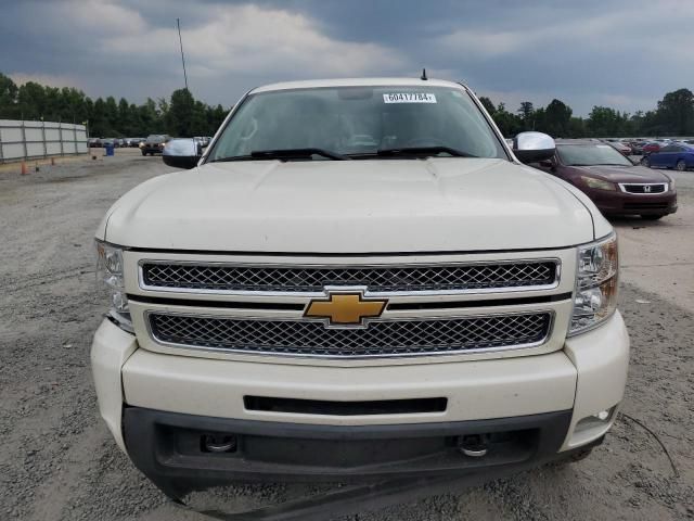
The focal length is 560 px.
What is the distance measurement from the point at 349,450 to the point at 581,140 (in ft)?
41.2

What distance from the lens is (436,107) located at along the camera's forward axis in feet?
11.4

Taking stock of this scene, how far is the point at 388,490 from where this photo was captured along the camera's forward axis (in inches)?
79.0

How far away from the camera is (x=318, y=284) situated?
71.2 inches

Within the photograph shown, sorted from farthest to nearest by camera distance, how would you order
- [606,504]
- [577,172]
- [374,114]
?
[577,172] > [374,114] > [606,504]

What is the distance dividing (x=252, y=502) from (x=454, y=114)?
96.3 inches

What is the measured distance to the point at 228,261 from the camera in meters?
1.82

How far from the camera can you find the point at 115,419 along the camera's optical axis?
1.96 m

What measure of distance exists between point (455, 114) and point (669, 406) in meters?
2.15

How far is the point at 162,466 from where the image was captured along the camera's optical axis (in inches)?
75.2

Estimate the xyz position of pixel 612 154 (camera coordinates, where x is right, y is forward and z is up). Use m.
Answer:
(5.59, 11.80, 2.23)

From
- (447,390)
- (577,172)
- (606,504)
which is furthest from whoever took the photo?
(577,172)

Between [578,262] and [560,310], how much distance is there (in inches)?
6.9

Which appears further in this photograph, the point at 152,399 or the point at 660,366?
the point at 660,366

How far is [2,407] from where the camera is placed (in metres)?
3.30

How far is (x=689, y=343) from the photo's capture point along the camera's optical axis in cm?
432

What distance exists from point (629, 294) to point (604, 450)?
10.8 ft

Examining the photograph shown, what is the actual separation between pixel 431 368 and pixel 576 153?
11160mm

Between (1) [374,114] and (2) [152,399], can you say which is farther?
(1) [374,114]

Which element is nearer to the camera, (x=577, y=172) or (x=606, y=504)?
(x=606, y=504)

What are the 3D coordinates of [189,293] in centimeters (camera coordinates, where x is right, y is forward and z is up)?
(-52, 186, -11)

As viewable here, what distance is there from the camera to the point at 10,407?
3301 millimetres

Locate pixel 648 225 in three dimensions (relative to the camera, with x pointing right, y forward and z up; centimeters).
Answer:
(561, 1041, 66)
